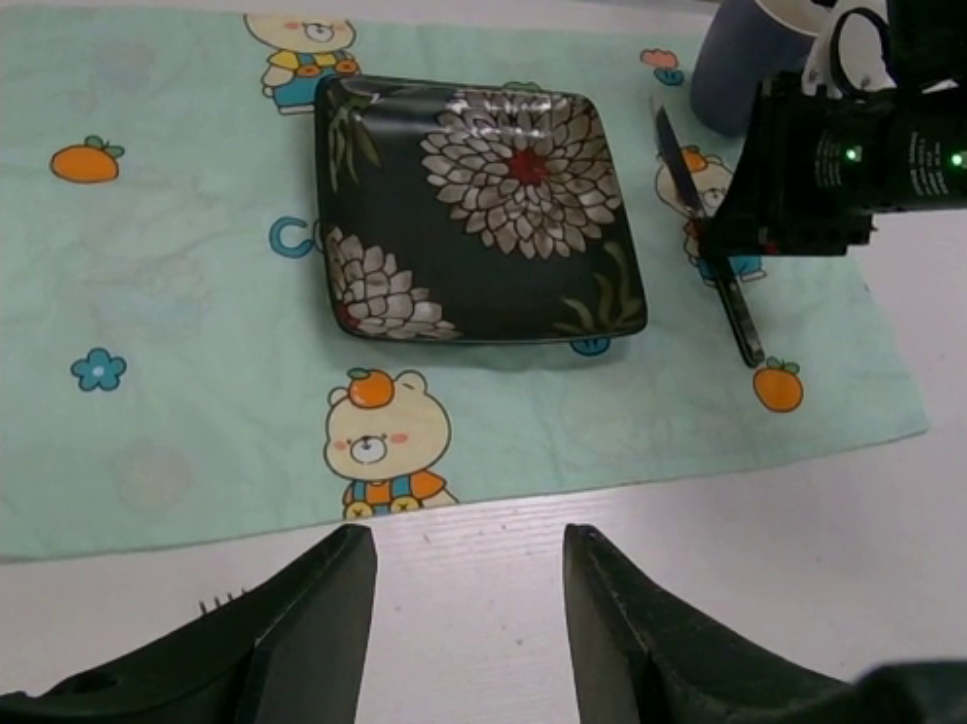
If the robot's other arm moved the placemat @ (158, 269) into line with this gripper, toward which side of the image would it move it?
right

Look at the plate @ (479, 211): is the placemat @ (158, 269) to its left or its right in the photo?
left

